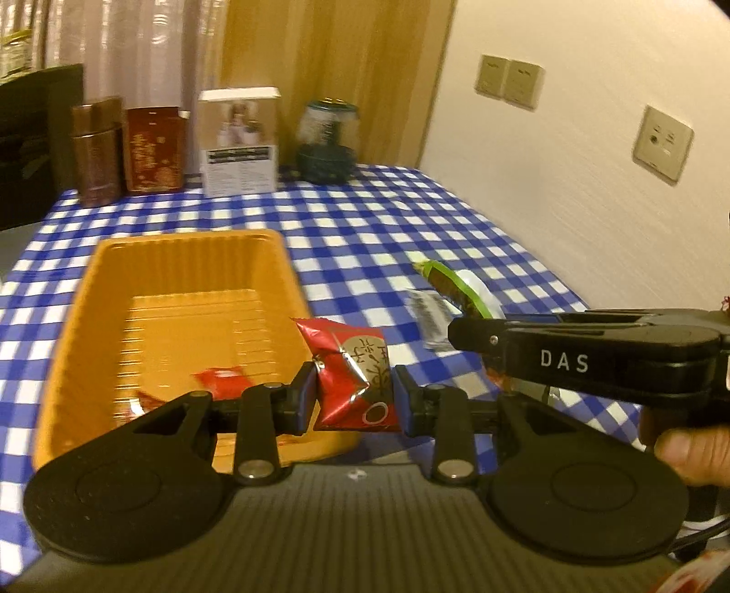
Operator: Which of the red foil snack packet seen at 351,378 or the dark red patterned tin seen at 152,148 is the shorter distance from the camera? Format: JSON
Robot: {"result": "red foil snack packet"}
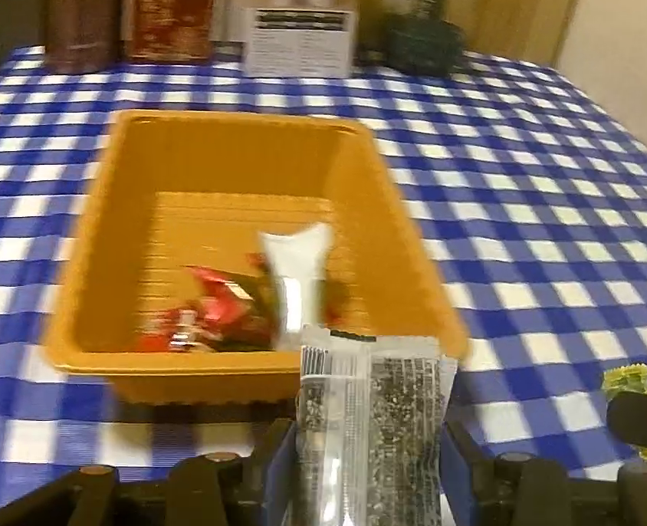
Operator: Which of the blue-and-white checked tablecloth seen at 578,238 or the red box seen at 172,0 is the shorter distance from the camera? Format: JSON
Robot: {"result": "blue-and-white checked tablecloth"}
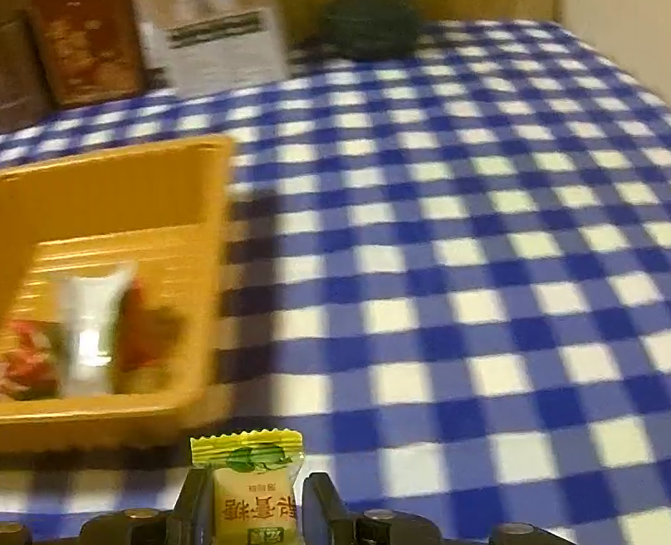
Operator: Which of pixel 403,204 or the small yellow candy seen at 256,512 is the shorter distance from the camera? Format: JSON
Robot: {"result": "small yellow candy seen at 256,512"}
